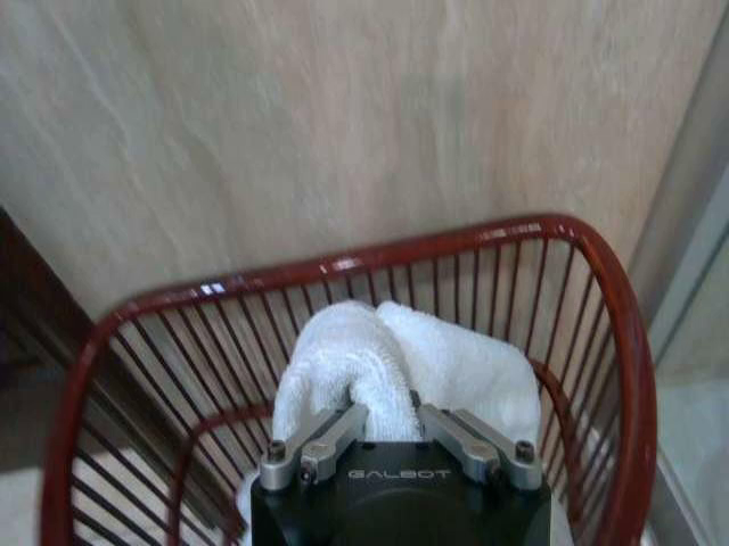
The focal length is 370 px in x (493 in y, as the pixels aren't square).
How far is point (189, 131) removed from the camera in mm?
240

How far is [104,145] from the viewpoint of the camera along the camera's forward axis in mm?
242

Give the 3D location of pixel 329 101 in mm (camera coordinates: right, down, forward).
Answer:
(-24, -86, 235)

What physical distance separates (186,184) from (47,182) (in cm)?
9.3

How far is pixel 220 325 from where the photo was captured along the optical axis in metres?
0.322

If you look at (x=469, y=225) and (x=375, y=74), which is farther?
(x=469, y=225)

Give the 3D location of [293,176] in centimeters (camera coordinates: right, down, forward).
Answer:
(-5.3, -5.6, 26.2)

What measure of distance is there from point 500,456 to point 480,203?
0.179m

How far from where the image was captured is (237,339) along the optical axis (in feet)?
1.089

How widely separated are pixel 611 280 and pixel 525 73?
11.0 centimetres

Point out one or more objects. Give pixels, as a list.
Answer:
- white towel (450,370)

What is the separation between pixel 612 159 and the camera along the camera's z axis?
0.881ft

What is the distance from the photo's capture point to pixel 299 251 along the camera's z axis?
0.968 feet

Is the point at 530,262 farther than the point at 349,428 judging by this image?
Yes

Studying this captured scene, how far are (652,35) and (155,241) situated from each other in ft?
1.158

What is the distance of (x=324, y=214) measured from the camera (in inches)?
11.01

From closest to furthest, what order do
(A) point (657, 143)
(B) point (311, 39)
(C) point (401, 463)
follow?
(C) point (401, 463) < (B) point (311, 39) < (A) point (657, 143)

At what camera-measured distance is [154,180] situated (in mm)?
257
